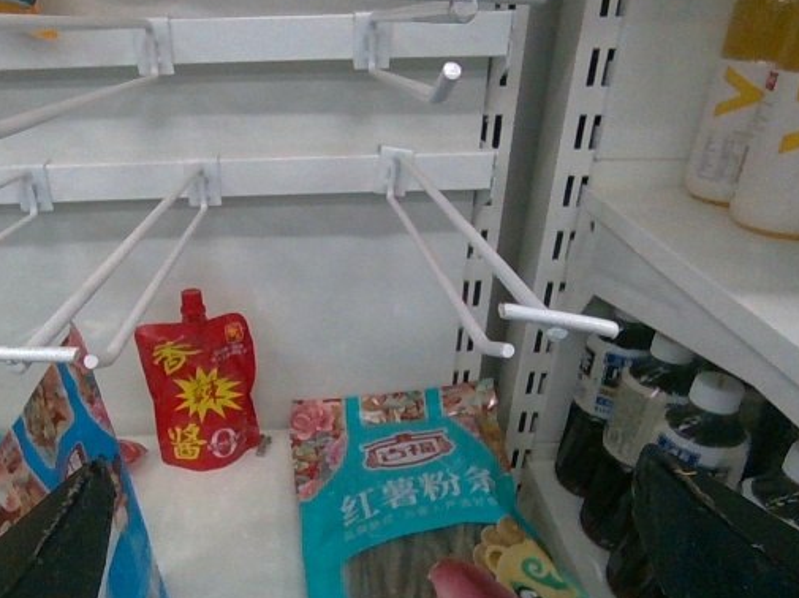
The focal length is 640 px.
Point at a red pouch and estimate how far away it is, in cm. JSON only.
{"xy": [196, 359], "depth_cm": 54.6}
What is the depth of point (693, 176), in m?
0.493
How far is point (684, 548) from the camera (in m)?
0.088
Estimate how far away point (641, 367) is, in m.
0.505
